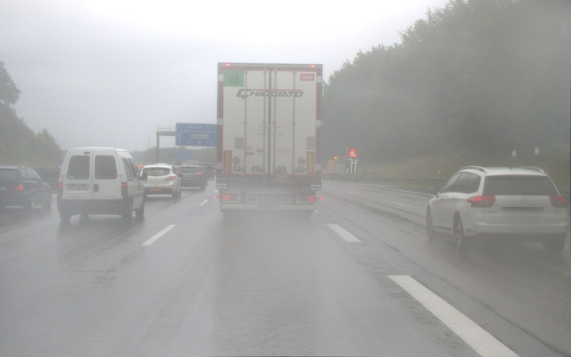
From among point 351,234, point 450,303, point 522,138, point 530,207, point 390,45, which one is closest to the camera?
point 450,303

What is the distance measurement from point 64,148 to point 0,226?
19.6ft

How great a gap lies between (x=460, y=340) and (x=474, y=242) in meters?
7.38

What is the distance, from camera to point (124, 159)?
24.9 meters

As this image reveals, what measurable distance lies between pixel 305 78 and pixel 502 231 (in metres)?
10.1

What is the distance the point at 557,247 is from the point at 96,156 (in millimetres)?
12643

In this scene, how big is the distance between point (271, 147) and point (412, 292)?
12995 mm

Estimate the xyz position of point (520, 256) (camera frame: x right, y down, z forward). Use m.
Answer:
(3.67, 1.25, 15.76)

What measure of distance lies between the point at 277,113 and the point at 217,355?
6.01m

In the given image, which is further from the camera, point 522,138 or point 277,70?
point 522,138

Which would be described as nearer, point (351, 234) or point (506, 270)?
point (506, 270)

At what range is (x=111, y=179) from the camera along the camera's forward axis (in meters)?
24.8

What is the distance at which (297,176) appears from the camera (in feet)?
81.8

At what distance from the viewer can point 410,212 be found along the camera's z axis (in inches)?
977

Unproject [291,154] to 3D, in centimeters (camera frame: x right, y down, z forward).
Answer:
(19, -49, 2493)

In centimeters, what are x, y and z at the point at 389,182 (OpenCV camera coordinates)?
(258, 19, 2484)

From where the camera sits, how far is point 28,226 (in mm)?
29792

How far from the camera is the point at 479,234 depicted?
16.3 metres

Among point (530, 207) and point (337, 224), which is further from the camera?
point (337, 224)

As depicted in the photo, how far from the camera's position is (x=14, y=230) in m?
29.6

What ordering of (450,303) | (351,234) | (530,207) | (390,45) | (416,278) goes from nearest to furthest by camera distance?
(450,303), (416,278), (530,207), (351,234), (390,45)

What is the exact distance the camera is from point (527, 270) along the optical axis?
620 inches

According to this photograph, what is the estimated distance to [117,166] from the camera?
24.9m
